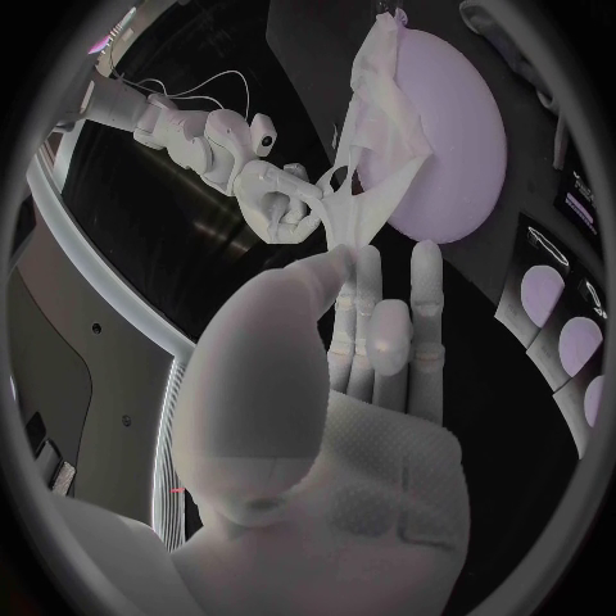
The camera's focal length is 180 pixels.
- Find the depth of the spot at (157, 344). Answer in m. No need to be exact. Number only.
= 1.12
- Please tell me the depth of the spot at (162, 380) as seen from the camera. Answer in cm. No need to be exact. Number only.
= 105
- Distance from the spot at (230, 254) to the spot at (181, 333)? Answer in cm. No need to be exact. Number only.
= 84
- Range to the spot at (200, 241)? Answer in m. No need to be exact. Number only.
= 1.07
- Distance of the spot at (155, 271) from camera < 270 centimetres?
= yes
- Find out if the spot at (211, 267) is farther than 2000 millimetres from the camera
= no
